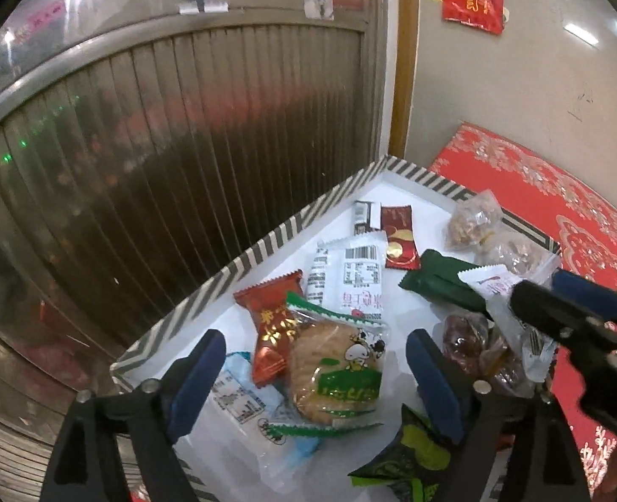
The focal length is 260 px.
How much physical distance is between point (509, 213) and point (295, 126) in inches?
12.59

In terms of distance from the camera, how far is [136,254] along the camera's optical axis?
238mm

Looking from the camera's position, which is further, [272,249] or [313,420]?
[272,249]

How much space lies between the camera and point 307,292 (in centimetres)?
17.6

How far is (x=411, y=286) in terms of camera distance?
18.8 cm

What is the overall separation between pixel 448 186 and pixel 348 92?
32.9 cm

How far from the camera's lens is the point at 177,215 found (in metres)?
0.27

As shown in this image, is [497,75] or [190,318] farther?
[497,75]

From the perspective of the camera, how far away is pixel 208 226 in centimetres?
31.6

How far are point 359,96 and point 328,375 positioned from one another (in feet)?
1.82

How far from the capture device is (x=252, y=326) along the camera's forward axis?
6.95 inches

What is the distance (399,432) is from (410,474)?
0.03 m

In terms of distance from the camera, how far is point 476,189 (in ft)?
0.98

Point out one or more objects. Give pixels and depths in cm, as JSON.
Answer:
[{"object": "striped tray", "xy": [251, 262], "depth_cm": 18.4}, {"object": "biscuit pack", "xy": [338, 372], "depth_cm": 11.2}]

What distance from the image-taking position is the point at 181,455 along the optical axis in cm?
10.8

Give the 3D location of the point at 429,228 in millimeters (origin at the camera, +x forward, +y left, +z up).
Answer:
(238, -120, 24)

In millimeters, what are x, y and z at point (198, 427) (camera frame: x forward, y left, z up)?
(123, 68, -107)
